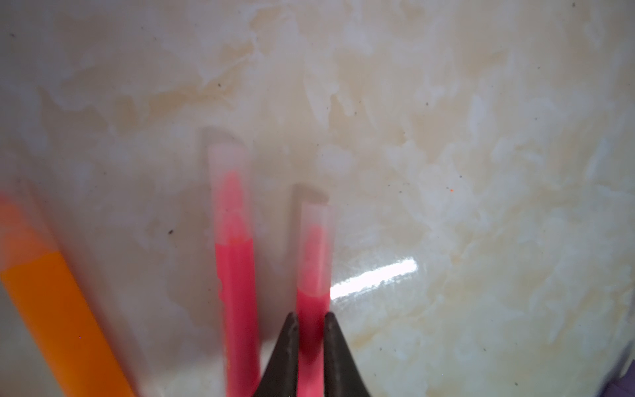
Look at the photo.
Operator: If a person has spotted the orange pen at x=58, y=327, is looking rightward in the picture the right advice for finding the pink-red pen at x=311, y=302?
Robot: Yes
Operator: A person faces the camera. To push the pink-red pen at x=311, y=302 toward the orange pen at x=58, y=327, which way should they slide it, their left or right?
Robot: Right
